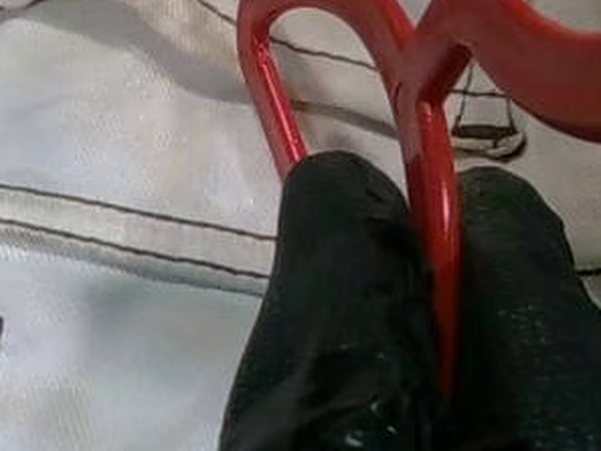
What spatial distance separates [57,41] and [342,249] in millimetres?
81

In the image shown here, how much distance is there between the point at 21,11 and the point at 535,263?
0.100m

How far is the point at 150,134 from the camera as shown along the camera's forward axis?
0.122 m

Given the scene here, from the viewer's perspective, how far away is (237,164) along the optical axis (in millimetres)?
119

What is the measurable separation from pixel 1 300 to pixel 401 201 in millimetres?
69

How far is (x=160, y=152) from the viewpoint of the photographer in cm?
12.0

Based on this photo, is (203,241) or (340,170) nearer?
(340,170)

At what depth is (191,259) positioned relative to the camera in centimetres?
11.4

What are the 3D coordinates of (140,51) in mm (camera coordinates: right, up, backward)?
(-25, 27, -128)

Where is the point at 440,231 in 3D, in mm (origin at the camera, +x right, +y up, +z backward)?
(13, -1, -75)

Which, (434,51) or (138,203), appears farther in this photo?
(138,203)

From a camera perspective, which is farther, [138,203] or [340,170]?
[138,203]

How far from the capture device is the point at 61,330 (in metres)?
0.117

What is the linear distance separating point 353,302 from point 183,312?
0.173 ft

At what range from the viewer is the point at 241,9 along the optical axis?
10.6 cm

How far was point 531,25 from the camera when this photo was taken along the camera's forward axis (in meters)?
0.065

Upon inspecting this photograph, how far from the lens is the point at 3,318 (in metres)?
0.120

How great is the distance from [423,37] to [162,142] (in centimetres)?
5.4

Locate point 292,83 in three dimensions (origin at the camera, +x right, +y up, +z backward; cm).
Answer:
(-0.1, 2.0, -11.7)

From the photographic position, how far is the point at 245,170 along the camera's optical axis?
0.385 ft

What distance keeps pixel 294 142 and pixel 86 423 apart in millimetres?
46
